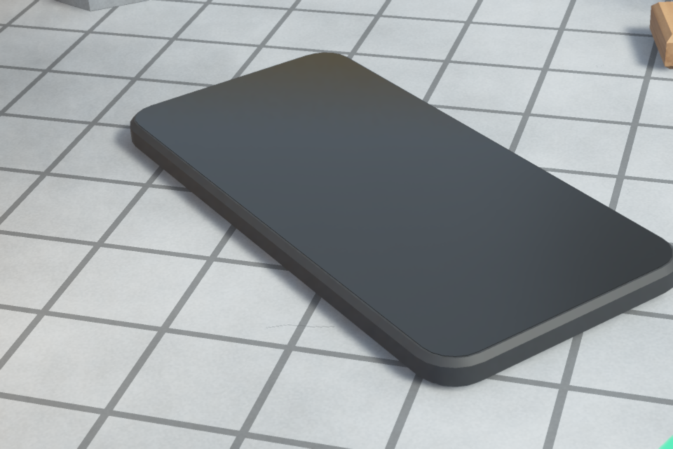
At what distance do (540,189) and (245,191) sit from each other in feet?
0.258

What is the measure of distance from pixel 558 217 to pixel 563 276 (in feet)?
0.089

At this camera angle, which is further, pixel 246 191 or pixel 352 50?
pixel 352 50

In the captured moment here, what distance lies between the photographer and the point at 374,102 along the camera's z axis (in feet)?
1.391

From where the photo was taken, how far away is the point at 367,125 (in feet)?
1.350

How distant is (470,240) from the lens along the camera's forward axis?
355 mm

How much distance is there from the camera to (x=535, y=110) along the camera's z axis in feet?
1.418

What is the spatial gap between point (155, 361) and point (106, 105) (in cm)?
14.0

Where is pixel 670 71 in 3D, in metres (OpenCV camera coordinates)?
(0.106, -0.048, 0.450)

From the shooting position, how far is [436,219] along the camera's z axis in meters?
0.365

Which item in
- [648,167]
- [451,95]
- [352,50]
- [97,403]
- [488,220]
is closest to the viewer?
[97,403]

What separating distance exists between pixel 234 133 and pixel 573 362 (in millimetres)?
134

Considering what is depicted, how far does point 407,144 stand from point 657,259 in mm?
87

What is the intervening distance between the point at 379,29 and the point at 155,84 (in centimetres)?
8.2

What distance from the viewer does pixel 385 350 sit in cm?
33.2

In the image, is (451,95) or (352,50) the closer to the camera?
(451,95)

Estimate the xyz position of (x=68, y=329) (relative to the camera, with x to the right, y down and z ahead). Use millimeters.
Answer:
(-65, 25, 345)

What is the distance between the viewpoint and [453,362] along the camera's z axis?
12.37 inches

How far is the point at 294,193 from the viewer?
1.246 feet

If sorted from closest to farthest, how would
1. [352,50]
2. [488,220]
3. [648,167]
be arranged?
[488,220]
[648,167]
[352,50]

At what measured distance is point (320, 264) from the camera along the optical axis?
34.9cm

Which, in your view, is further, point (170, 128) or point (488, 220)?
point (170, 128)

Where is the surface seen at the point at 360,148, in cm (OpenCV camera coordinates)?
(0.7, -2.1, 40.0)
